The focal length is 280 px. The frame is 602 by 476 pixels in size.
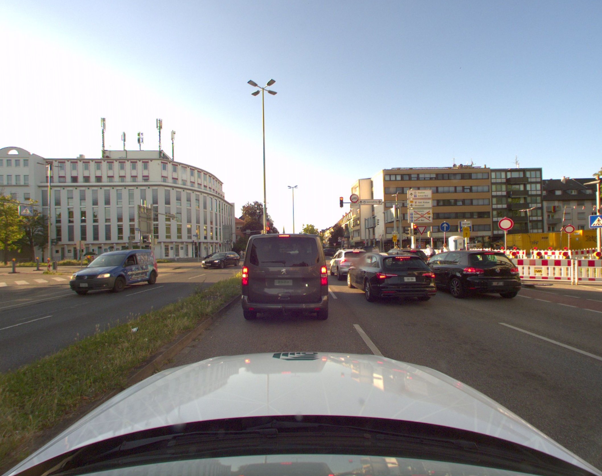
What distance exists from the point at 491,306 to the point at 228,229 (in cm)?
5242

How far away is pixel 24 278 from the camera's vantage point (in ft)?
75.6

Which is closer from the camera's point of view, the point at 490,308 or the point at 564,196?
the point at 490,308

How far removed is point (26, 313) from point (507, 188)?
77013 millimetres

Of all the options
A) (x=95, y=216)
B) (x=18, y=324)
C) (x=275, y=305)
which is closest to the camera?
(x=275, y=305)

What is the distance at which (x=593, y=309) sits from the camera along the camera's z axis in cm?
690

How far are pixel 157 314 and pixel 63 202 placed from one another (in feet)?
220

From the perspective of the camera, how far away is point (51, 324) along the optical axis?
6.01 meters

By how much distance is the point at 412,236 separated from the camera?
60.1 m

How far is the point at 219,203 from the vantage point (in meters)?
73.4

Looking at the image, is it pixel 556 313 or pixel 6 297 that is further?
pixel 6 297

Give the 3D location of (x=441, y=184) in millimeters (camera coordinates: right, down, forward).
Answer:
(30026, -11287, 61075)

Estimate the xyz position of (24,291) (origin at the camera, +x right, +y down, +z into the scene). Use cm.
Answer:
(-1441, 275, 1368)

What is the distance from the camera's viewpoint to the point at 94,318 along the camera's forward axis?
254 inches

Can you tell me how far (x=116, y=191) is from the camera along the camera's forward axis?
2221 inches

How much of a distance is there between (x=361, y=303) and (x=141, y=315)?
578 centimetres

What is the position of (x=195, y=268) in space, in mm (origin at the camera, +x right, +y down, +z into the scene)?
(-9914, 2884, 25266)

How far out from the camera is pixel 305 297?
5548 mm

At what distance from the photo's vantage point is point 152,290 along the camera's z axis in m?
11.2

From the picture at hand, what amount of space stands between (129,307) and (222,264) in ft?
56.2

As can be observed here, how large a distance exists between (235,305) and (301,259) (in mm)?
3091

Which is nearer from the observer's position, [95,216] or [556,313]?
[556,313]

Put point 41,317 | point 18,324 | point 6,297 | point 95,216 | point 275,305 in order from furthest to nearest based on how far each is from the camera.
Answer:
point 95,216 → point 6,297 → point 41,317 → point 18,324 → point 275,305
